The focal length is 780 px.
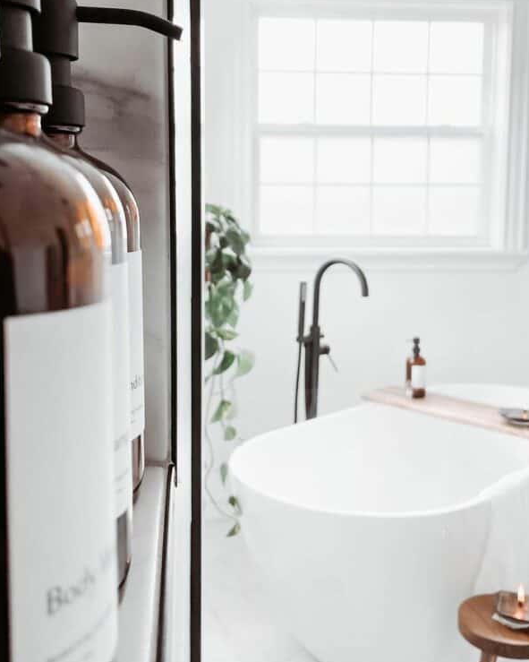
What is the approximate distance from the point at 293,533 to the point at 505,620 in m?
0.50

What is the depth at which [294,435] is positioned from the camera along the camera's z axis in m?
2.56

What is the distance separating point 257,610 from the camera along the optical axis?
97.7 inches

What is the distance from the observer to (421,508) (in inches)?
110

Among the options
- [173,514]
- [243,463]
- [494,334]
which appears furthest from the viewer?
[494,334]

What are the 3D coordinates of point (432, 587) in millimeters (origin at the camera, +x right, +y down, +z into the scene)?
(400, 607, 1883)

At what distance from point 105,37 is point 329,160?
2.75 meters

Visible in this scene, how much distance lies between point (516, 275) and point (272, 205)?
106cm

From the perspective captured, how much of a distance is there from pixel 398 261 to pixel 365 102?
2.17ft

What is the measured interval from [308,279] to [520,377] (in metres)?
1.00

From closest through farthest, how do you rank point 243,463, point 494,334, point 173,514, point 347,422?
point 173,514 → point 243,463 → point 347,422 → point 494,334

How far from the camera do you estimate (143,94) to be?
1.52 feet

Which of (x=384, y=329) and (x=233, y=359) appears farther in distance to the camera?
(x=384, y=329)

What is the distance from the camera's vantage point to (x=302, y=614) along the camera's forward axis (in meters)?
2.00

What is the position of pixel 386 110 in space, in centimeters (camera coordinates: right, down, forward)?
(50, -91, 314)

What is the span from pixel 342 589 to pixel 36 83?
71.2 inches

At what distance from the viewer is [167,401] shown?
511mm

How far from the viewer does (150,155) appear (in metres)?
0.48

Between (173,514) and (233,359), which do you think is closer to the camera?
(173,514)

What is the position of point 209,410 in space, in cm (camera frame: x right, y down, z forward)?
(-20, 30, 295)

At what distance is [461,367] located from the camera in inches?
128

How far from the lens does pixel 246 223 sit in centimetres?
307
